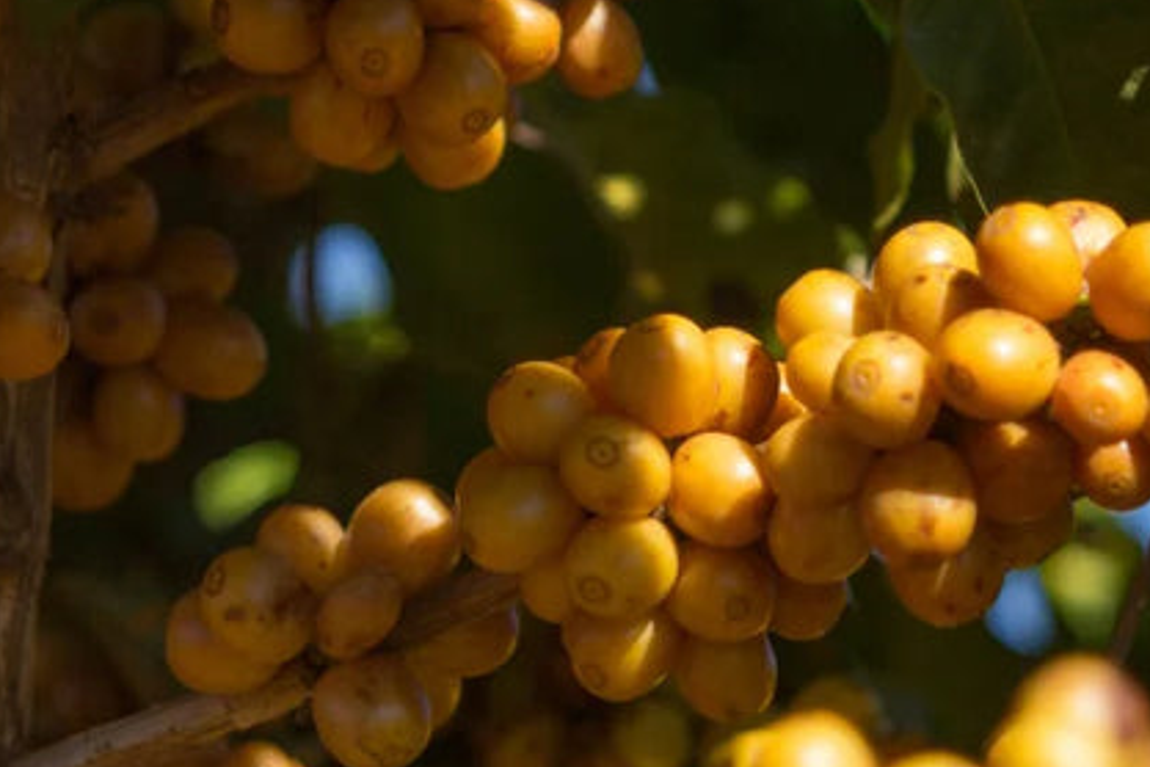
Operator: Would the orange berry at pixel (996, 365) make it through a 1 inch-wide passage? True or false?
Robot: true
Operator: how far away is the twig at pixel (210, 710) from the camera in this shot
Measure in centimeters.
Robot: 50.9 centimeters
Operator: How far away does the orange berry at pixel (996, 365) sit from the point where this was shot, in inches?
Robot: 17.9 inches
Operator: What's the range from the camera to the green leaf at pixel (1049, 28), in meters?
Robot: 0.555 meters
